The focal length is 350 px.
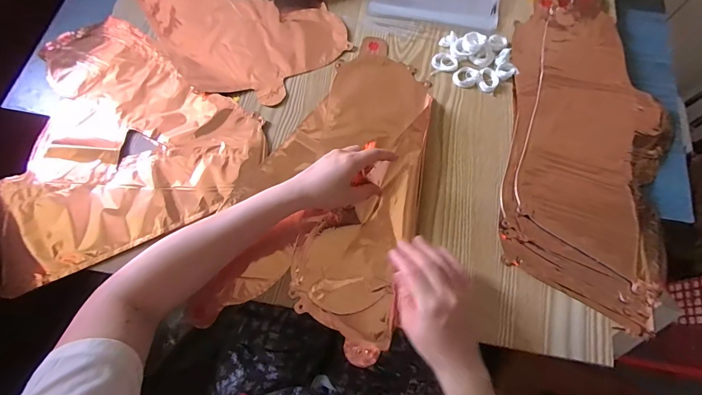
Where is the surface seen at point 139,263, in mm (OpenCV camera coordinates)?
(-212, 66, 352)

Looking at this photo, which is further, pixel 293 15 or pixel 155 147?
pixel 293 15

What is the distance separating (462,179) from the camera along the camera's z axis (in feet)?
1.537

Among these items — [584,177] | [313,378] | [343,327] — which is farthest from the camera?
[313,378]

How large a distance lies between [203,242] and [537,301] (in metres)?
0.383

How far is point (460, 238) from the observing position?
44.0 centimetres

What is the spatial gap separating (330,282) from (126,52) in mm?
478

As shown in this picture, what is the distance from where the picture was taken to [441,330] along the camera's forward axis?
338 millimetres

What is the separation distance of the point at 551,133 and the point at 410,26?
0.268m

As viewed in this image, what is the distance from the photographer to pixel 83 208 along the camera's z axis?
46.2cm

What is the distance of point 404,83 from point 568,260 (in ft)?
1.048

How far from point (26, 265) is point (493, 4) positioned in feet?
2.487

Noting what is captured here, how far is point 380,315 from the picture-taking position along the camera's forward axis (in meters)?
0.411

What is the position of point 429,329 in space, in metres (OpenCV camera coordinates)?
(0.076, 0.128, 0.340)

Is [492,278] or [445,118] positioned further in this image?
[445,118]

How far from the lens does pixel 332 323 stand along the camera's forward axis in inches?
16.08

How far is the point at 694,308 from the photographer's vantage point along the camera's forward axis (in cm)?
71.9

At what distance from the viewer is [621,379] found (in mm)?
657

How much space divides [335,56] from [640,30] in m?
0.476

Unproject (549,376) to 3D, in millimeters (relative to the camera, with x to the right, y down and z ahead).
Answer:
(394, 356, 698)

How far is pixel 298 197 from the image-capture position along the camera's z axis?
39.3 centimetres

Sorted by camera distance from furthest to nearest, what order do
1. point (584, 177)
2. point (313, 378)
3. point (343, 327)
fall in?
point (313, 378), point (584, 177), point (343, 327)

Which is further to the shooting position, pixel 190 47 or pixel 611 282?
pixel 190 47
